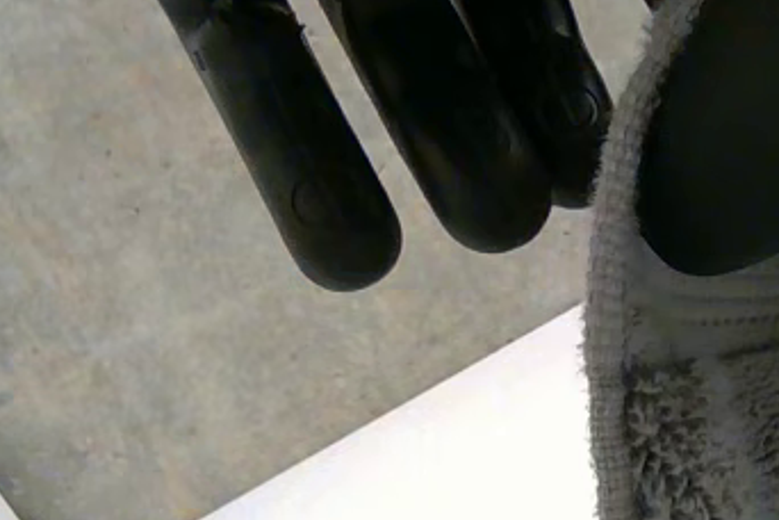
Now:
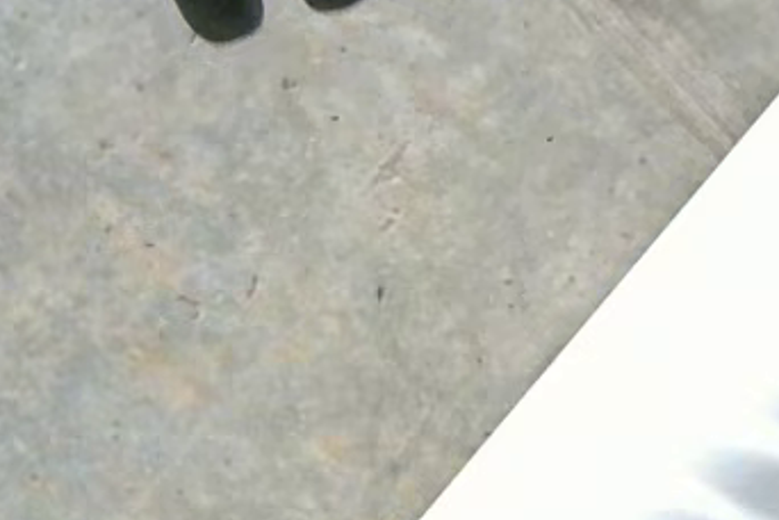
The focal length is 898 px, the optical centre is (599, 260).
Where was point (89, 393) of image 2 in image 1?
[243, 206]
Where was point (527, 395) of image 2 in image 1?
[549, 322]
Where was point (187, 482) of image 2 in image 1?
[287, 294]
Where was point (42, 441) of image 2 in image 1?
[200, 228]
